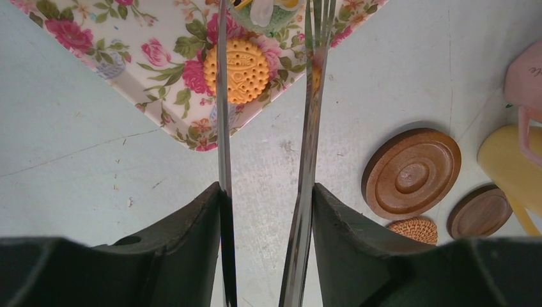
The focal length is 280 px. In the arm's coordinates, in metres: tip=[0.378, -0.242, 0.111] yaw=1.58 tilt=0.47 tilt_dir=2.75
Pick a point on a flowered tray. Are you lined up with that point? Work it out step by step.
Flowered tray: pixel (142, 41)
Spot straight below the gripper: (247, 125)
Offset right in the picture: about -0.071 m
Offset up in the picture: about 0.070 m
Picture right, in the arm's axes = (cos(yaw), sin(yaw)) = (cos(1.58), sin(1.58)) = (-0.009, 1.000)
Picture up, in the arm's axes = (-sin(yaw), cos(yaw)) = (-1.000, -0.009)
Move = offset right * picture right + offset up * picture up = -0.071 * (-0.009, 1.000) + 0.070 * (-1.000, -0.009) = (-0.069, -0.072) m
New position = tip + move = (0.378, -0.242) + (-0.069, -0.072) = (0.309, -0.314) m
Distance to move = sqrt((-0.069)^2 + (-0.072)^2) = 0.100 m
Lined up (within 0.02 m)? 0.100 >= 0.02, so no
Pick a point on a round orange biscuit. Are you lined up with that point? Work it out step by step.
Round orange biscuit: pixel (245, 57)
Spot straight below the gripper: (247, 125)
Offset right in the picture: about 0.000 m
Offset up in the picture: about 0.057 m
Picture right, in the arm's axes = (cos(yaw), sin(yaw)) = (cos(1.58), sin(1.58)) = (-0.009, 1.000)
Picture up, in the arm's axes = (-sin(yaw), cos(yaw)) = (-1.000, -0.009)
Move = offset right * picture right + offset up * picture up = 0.000 * (-0.009, 1.000) + 0.057 * (-1.000, -0.009) = (-0.057, -0.001) m
New position = tip + move = (0.378, -0.242) + (-0.057, -0.001) = (0.321, -0.243) m
Distance to move = sqrt((-0.057)^2 + (-0.001)^2) = 0.057 m
Lined up (within 0.02 m)? 0.057 >= 0.02, so no
